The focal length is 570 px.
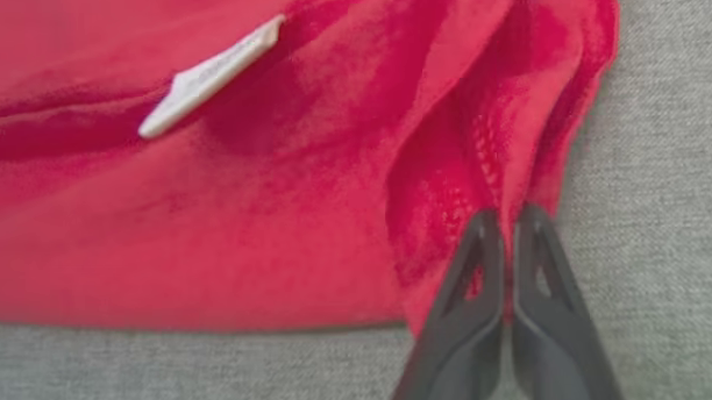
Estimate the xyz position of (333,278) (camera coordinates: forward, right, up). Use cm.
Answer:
(12.5, -0.4, -1.6)

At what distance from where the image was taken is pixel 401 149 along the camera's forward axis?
0.401ft

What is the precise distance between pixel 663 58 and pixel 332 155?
0.251 feet

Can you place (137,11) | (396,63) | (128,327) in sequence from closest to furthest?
(396,63), (128,327), (137,11)

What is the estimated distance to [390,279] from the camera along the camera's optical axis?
0.12 metres

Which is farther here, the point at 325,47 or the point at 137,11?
the point at 137,11

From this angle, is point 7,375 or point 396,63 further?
point 7,375

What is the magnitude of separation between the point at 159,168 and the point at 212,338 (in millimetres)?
42

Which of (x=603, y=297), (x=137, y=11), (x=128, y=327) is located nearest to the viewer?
(x=603, y=297)

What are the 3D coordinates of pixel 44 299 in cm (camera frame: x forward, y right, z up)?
(15.6, -7.2, -2.3)

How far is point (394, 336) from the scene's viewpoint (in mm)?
119

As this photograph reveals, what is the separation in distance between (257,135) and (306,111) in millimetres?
13

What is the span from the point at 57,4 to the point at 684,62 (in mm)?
181

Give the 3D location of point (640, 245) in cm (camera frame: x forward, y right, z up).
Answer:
(10.3, 5.4, -0.9)

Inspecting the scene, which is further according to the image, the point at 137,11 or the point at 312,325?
the point at 137,11

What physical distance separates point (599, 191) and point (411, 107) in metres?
0.04

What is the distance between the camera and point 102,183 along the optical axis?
0.507ft

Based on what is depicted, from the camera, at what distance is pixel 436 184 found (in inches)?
4.73

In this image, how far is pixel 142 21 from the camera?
0.18 meters

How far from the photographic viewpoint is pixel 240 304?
0.13 meters

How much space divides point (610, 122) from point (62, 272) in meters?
0.13

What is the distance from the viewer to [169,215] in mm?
146

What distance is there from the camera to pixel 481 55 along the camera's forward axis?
0.394 feet
